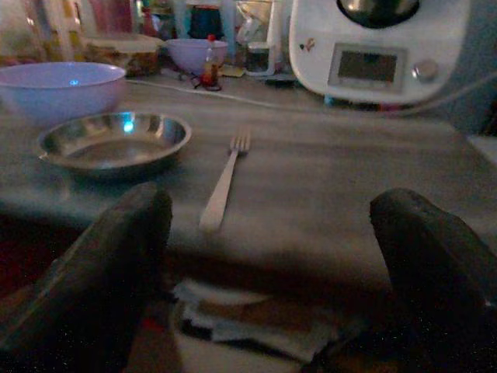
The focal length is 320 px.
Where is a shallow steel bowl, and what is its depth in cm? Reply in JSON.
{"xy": [115, 140], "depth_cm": 32.7}
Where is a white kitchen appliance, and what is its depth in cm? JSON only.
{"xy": [380, 47], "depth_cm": 51.2}
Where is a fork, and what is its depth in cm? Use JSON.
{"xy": [224, 183], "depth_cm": 28.0}
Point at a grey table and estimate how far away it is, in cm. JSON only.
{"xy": [326, 179], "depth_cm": 30.6}
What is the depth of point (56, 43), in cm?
51.0
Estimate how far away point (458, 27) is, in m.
0.493
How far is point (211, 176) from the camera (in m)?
0.294
